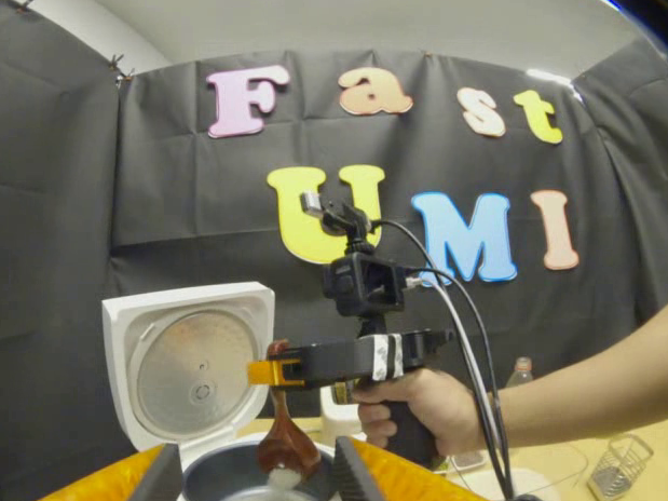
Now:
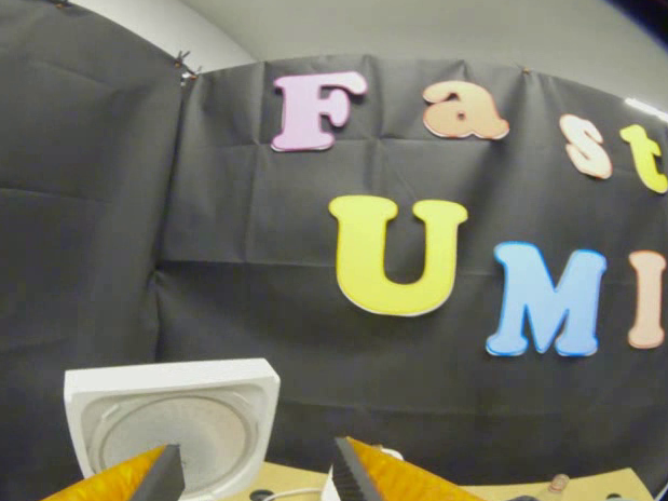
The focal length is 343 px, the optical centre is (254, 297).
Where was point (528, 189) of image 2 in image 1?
[434, 150]
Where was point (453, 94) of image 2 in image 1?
[364, 79]
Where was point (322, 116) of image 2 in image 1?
[251, 104]
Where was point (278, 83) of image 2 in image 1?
[211, 79]
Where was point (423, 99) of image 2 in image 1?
[338, 85]
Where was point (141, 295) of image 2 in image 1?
[103, 280]
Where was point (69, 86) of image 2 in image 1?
[24, 87]
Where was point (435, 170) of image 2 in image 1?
[353, 142]
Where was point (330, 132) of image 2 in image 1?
[260, 117]
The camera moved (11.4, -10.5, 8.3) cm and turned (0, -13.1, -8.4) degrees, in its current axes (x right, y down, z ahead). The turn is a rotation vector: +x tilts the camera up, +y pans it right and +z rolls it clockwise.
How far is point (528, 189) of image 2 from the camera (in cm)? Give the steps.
In image 1: (434, 150)
Lens distortion: too large to triangulate
Estimated depth ~ 64.6 cm
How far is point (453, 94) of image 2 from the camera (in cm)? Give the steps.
In image 1: (364, 79)
Lens distortion: too large to triangulate
Estimated depth ~ 71.5 cm
